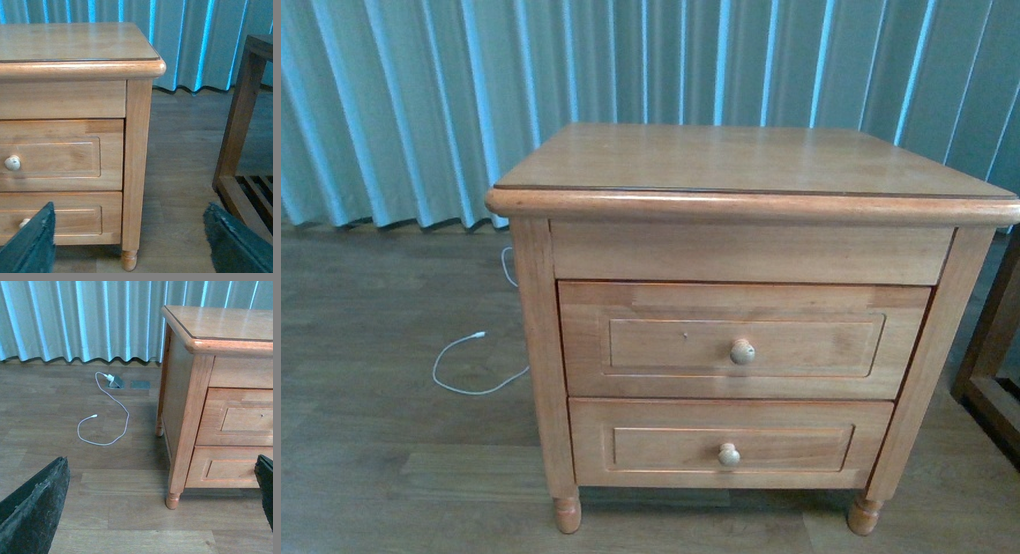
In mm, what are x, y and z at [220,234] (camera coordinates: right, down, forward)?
(29, 33, 98)

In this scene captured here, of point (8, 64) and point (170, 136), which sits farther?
point (170, 136)

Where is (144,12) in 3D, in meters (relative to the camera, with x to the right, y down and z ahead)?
(0.035, -0.643, 1.473)

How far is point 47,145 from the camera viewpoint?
0.45 meters

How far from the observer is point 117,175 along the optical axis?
0.50 m

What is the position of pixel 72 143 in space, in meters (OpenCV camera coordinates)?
(-0.106, 0.011, 0.452)

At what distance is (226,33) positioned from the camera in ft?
5.15

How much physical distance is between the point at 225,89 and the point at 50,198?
145.5cm

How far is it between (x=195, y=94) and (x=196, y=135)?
0.51m

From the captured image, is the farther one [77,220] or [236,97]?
[236,97]

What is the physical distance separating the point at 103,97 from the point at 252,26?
4.721ft

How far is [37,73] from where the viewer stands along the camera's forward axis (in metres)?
0.38

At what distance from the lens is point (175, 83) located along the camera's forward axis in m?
1.71

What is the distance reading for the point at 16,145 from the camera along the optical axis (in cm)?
44.2

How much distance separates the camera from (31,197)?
49.9 centimetres

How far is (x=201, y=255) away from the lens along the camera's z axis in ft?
2.34

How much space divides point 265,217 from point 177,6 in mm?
1138

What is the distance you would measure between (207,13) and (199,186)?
989 millimetres

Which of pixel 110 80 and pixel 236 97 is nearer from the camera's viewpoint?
pixel 110 80

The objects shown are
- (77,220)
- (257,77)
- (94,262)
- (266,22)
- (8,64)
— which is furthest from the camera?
(266,22)

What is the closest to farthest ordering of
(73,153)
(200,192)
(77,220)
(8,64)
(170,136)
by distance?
(8,64), (73,153), (77,220), (200,192), (170,136)

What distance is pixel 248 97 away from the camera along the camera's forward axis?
78.0 cm

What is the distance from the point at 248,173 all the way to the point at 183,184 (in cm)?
20.6
